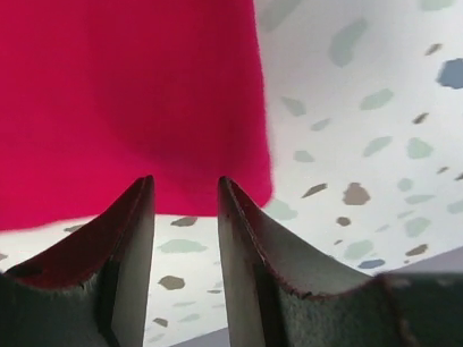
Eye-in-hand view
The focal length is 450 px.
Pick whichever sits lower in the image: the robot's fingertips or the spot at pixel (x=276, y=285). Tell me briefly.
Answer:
In the image, the spot at pixel (x=276, y=285) appears lower than the robot's fingertips.
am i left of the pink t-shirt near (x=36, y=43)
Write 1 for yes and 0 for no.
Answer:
0
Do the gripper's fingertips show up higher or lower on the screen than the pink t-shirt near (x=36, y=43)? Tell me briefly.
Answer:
The gripper's fingertips are lower in the picture.
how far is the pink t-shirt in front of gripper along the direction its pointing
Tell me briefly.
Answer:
0.8 inches forward.
